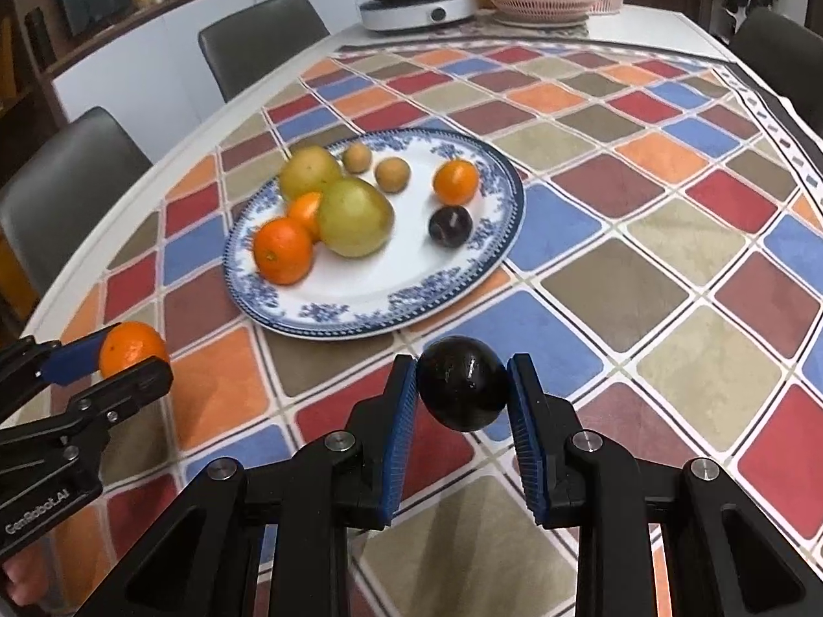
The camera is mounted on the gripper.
> If the gripper picked up the blue-and-white plate at (352, 321), would it bring it closer to the camera or farther from the camera to place it at the dark plum?
closer
> Robot gripper fingers open to 3.8 centimetres: is the dark plum narrow enough to fit between them?
Yes
